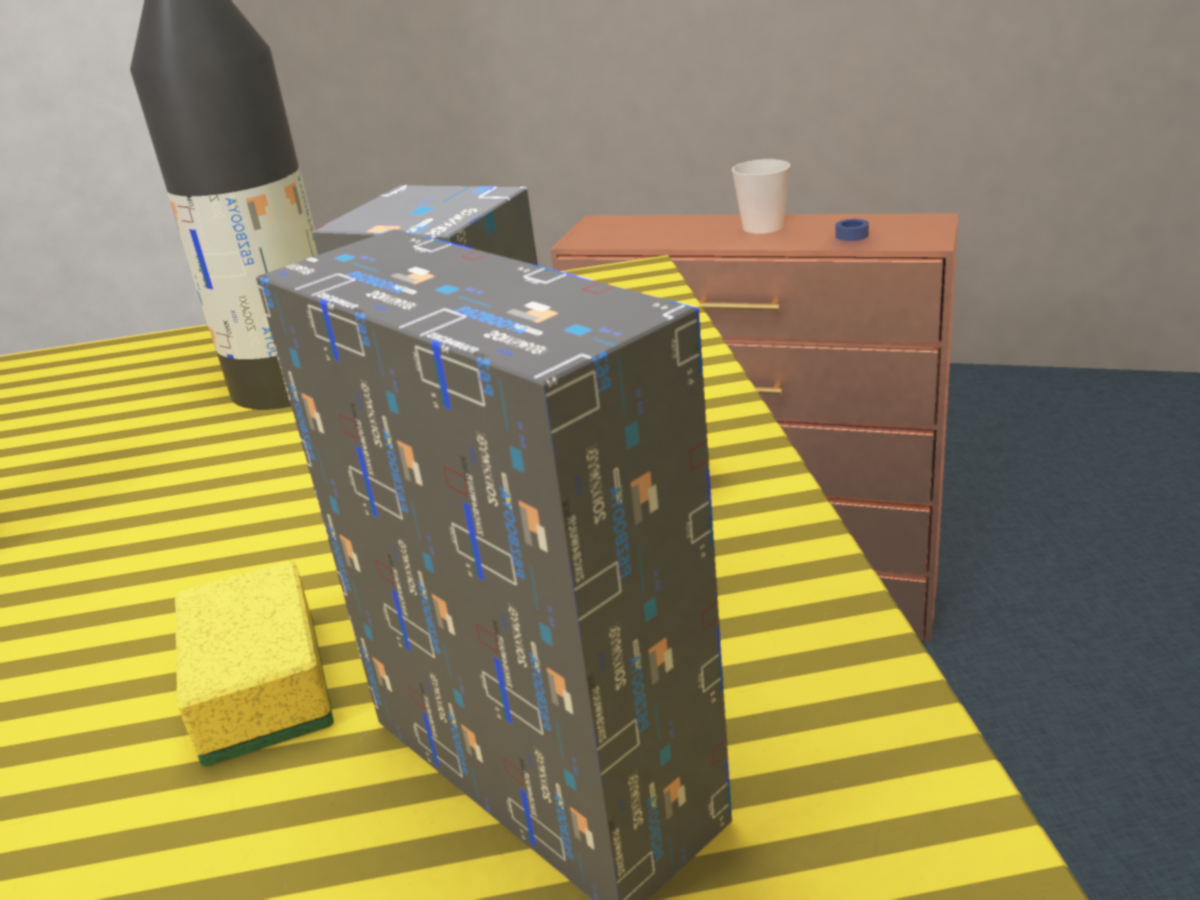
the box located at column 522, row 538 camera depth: 30.1cm
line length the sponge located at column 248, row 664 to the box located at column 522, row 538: 20.5cm
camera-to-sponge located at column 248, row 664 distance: 44.8cm
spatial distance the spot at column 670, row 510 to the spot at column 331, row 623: 27.3cm
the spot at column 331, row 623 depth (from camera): 52.7cm
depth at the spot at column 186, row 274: 164.1cm
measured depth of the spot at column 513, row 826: 39.5cm
